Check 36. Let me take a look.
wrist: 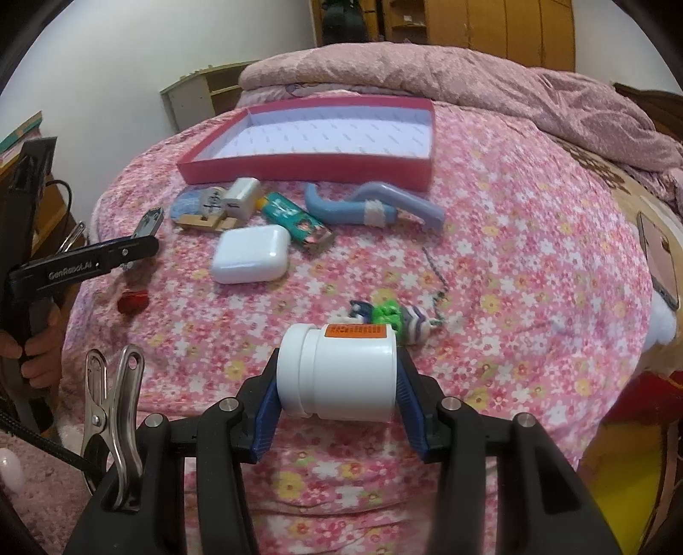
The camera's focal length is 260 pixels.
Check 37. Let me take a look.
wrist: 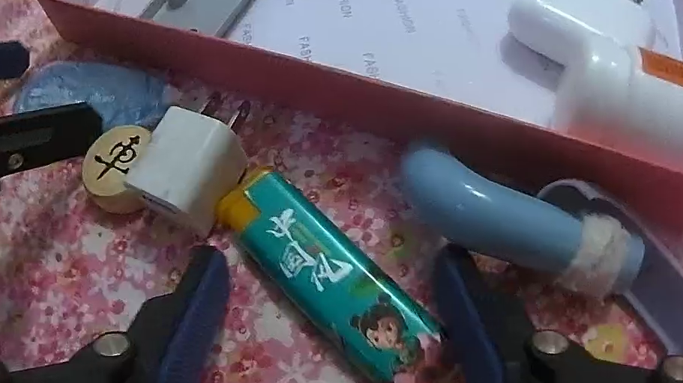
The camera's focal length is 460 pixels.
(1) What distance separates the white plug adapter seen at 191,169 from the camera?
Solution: 4.8 in
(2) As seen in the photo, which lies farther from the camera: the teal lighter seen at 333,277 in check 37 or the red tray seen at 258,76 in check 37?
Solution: The red tray
